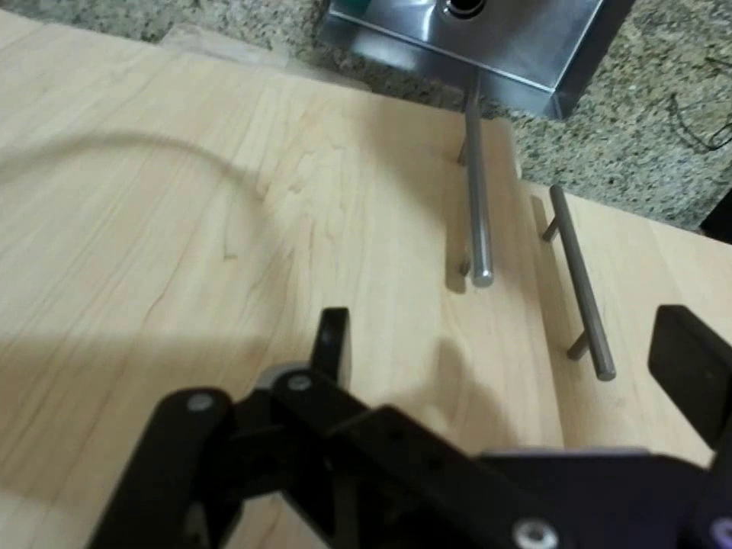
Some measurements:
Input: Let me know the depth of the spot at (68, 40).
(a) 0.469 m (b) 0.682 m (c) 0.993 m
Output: (a)
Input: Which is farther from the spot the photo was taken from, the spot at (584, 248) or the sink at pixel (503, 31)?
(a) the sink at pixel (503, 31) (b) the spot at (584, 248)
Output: (a)
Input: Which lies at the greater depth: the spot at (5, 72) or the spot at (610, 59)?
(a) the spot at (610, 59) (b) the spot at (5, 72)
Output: (a)
